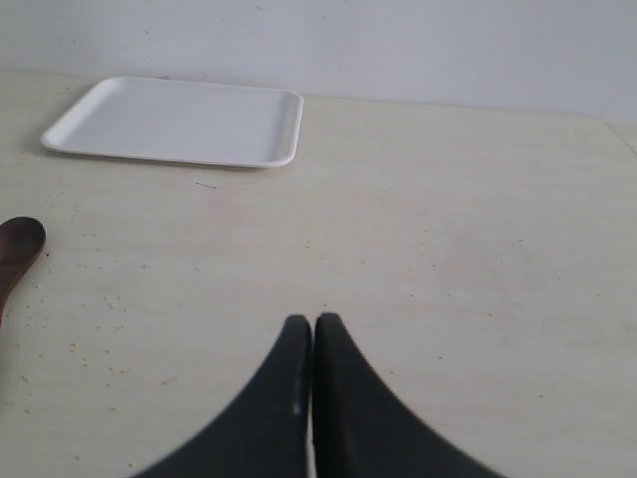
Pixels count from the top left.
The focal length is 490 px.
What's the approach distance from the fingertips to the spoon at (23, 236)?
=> Roughly 0.259 m ahead of the tips.
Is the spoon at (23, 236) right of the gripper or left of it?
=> That's left.
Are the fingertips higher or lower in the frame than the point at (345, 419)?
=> The fingertips are higher in the frame.
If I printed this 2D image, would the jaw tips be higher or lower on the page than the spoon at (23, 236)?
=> In the 2D image, the jaw tips appear lower than the spoon at (23, 236).
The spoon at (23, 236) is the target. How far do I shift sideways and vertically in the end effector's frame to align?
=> You'd move 0.226 m to the left and 0.077 m down.
